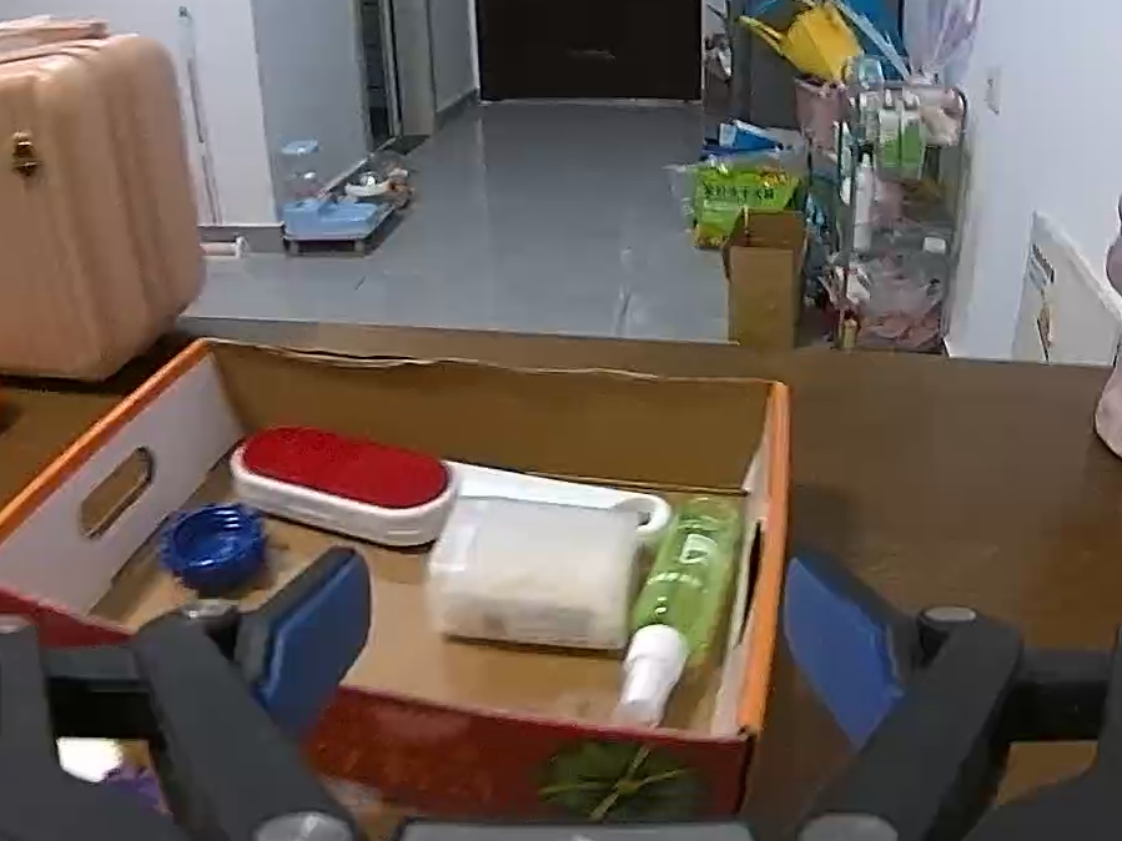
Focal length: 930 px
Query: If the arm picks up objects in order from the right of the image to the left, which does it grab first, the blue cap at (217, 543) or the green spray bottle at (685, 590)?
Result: the green spray bottle
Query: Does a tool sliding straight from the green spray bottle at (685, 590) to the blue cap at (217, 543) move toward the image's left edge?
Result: yes
